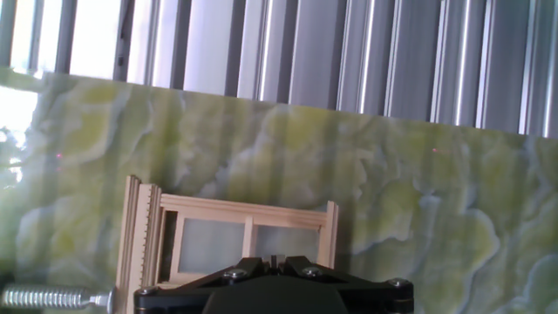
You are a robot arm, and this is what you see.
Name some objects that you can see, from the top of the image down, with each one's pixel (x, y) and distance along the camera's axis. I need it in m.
1. wooden miniature cabinet: [146, 208]; 0.268 m
2. metal spring bolt: [13, 296]; 0.254 m

